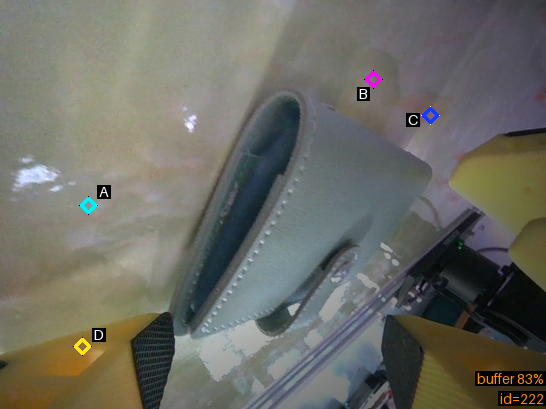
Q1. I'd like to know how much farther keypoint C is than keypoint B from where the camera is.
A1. roughly 5.2cm

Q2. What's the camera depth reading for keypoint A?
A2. roughly 6.6cm

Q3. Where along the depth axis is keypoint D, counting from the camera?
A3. roughly 7.0cm

